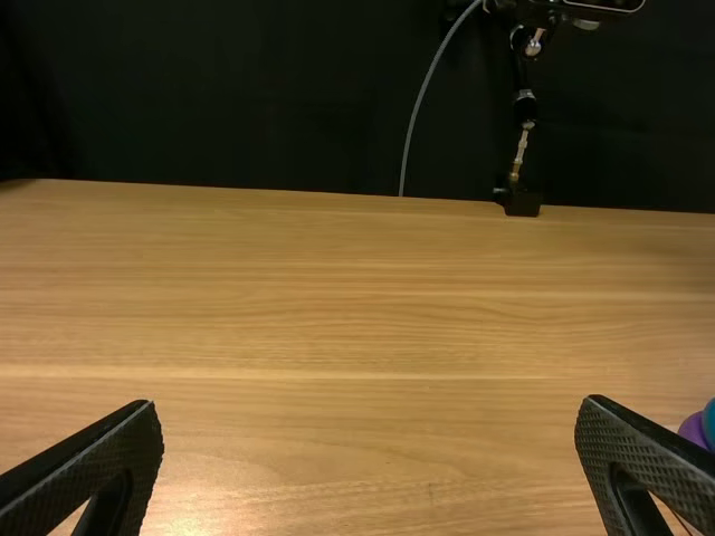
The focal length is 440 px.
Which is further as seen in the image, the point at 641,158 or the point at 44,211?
the point at 641,158

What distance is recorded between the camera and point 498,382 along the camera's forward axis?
316mm

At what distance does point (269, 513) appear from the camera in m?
0.220

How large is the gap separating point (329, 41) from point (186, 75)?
0.201m

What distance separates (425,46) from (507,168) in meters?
0.228

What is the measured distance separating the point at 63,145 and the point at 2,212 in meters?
0.192

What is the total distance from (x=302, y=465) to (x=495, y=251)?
1.104 feet

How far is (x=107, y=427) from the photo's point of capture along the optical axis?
2.74 inches

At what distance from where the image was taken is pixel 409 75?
61.3 cm

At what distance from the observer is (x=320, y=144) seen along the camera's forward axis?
2.139 feet

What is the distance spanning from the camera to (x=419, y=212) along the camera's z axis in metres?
0.575

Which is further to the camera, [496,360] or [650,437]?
[496,360]

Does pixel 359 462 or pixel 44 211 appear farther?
pixel 44 211

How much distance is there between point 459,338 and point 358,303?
93 mm

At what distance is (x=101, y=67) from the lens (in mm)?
582

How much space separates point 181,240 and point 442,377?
0.306 meters

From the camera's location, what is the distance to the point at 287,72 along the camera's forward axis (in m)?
0.601

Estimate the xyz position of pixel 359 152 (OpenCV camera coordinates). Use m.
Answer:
(-0.003, -0.172, 0.662)

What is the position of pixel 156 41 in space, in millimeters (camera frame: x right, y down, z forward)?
(-270, -296, 572)

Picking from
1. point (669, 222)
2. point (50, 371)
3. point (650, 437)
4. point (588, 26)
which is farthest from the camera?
point (669, 222)

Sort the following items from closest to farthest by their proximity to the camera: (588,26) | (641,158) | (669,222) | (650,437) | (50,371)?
(650,437)
(50,371)
(588,26)
(669,222)
(641,158)

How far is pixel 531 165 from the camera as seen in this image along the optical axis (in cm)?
72.7

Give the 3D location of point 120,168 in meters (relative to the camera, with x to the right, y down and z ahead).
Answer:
(-0.362, -0.147, 0.650)
